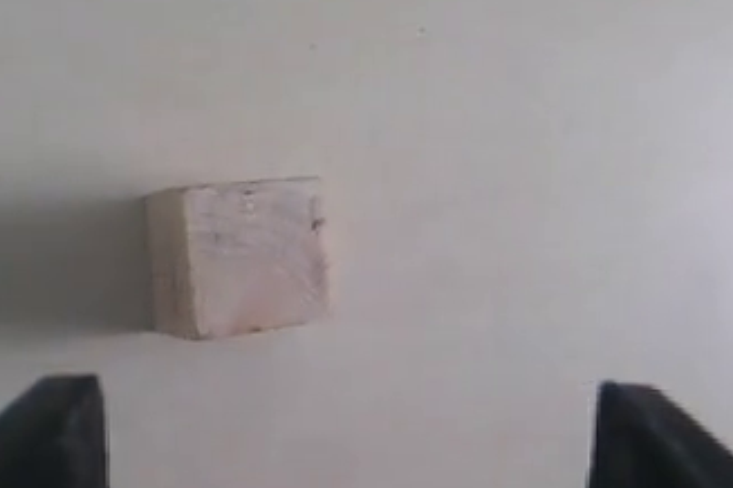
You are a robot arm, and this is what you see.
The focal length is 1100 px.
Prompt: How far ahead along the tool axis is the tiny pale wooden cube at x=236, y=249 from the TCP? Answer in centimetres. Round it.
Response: 16 cm.

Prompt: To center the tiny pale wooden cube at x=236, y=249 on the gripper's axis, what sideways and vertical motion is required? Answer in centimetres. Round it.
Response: Left: 3 cm, down: 5 cm.

